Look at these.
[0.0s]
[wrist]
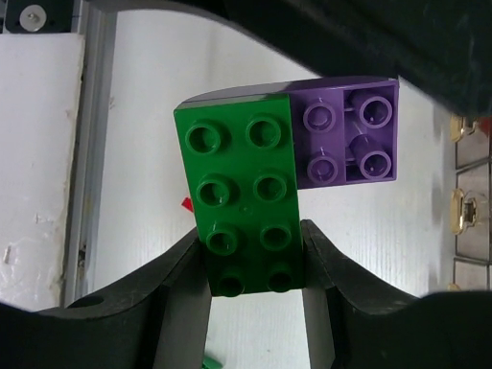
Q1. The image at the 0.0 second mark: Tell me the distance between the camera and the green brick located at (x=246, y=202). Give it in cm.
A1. ~11.2 cm

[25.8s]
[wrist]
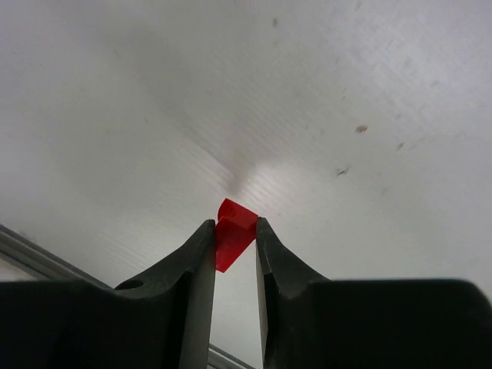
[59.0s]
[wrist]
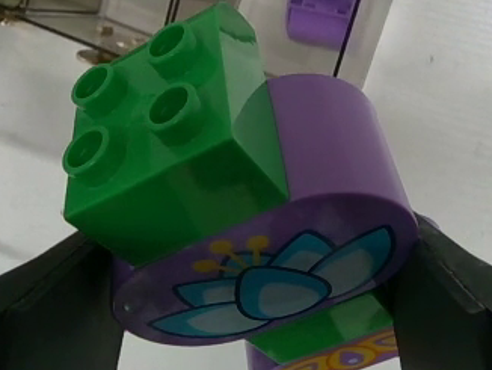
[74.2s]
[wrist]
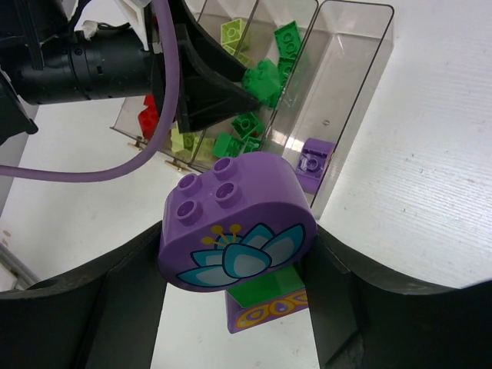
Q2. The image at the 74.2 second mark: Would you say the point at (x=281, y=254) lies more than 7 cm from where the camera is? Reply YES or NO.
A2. YES

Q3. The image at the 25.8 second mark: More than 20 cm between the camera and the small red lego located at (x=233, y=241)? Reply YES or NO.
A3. NO

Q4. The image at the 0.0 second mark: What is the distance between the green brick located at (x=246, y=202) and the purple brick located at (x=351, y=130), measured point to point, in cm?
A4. ~3.9 cm

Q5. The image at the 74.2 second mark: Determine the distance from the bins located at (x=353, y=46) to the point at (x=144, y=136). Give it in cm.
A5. ~31.0 cm

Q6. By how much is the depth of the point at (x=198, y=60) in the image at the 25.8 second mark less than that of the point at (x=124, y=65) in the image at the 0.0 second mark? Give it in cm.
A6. 25.1 cm

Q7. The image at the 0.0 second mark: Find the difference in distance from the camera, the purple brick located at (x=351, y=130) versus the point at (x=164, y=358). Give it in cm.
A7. ~3.6 cm

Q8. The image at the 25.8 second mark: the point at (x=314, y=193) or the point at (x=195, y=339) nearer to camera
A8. the point at (x=195, y=339)

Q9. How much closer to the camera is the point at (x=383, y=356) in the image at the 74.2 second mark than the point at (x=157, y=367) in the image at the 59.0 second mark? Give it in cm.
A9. 31.9 cm

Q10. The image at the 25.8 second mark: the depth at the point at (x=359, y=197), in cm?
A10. ~18.5 cm

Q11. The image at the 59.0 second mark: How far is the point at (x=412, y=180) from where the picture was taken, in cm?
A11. ~29.2 cm

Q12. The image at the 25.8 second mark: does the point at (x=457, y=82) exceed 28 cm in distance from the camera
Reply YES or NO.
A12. NO

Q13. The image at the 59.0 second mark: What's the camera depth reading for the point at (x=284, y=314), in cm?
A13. ~13.1 cm

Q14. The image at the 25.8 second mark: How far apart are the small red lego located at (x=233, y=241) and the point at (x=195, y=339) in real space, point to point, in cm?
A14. ~6.1 cm

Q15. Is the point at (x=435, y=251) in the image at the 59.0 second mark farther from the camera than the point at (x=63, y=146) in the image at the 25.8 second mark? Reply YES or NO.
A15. NO

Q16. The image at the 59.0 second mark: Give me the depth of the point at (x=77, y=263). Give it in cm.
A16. ~11.1 cm

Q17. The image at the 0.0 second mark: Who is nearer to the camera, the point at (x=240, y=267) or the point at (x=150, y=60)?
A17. the point at (x=240, y=267)

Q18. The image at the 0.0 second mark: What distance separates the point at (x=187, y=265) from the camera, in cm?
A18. ~10.1 cm

